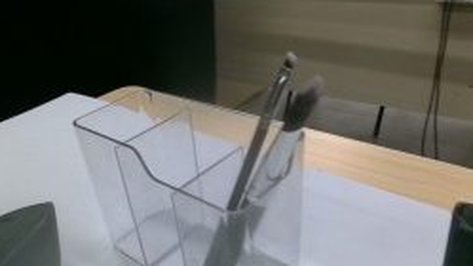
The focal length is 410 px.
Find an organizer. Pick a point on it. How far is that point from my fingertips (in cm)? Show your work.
Where the fingertips would meet: at (246, 215), depth ≈ 11.2 cm
Organizer: at (162, 141), depth ≈ 24.8 cm
Forward = object depth - fingertip depth = 24.8 - 11.2 = 13.6 cm
Right of the fingertips ≈ -4.0 cm
Down from the fingertips ≈ -3.6 cm
Distance = √(forward² + right² + down²) = √(13.6² + (-4.0)² + (-3.6)²) = 14.6 cm
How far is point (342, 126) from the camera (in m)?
1.840
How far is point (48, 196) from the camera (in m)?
0.366
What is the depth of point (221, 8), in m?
1.576
